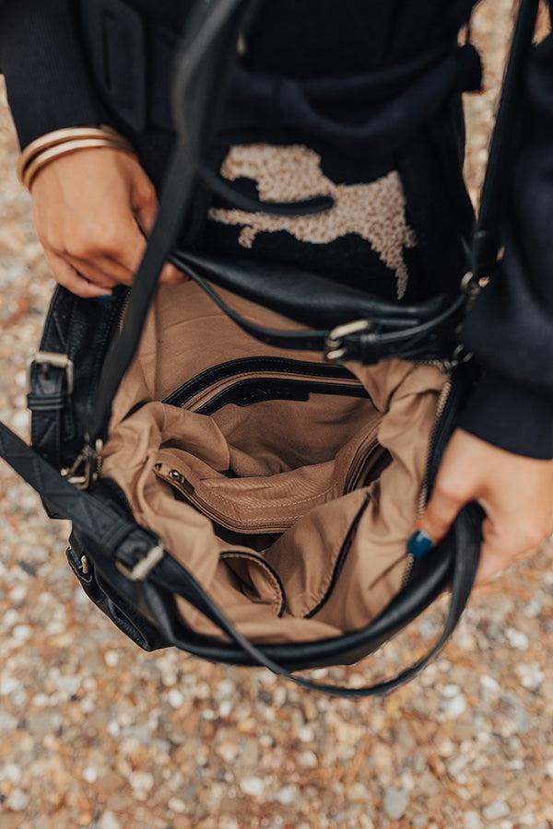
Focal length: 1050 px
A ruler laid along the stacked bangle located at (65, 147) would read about 6 centimetres.
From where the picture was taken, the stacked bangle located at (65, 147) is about 64 centimetres away.
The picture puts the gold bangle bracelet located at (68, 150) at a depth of 64 centimetres.
